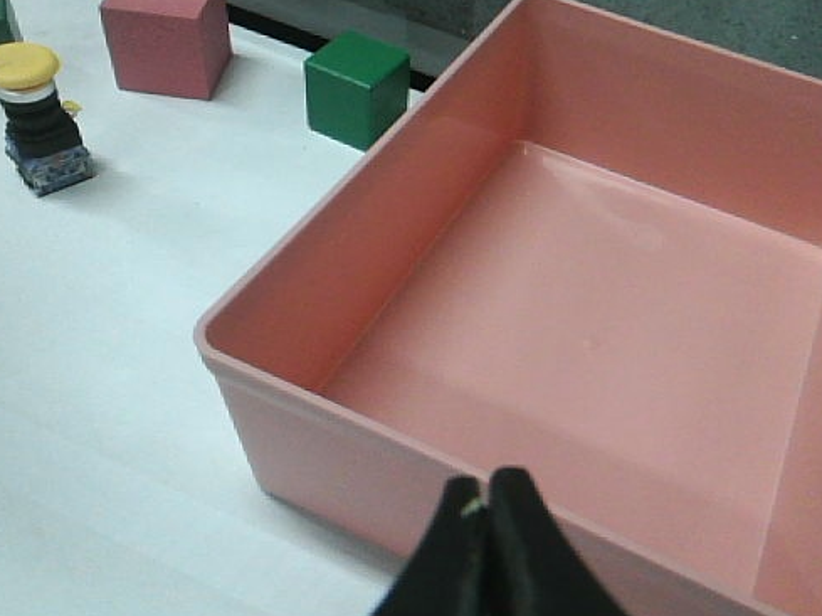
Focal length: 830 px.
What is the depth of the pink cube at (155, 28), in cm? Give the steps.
Real span: about 8.1 cm
Edge pixels: (102, 22), (229, 37)
Apparent span = sqrt((229 - 102)^2 + (37 - 22)^2) = 128 px
Depth = focal length * real span / apparent span = 830 * 8.1 / 128 = 52.5 cm
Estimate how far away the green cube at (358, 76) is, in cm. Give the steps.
Real span: about 6.6 cm
Edge pixels: (336, 138), (372, 38)
Apparent span = sqrt((372 - 336)^2 + (138 - 38)^2) = 106 px
Depth = focal length * real span / apparent span = 830 * 6.6 / 106 = 51.7 cm
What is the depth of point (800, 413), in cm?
41.7
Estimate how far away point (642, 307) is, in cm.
46.4
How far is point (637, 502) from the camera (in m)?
0.380
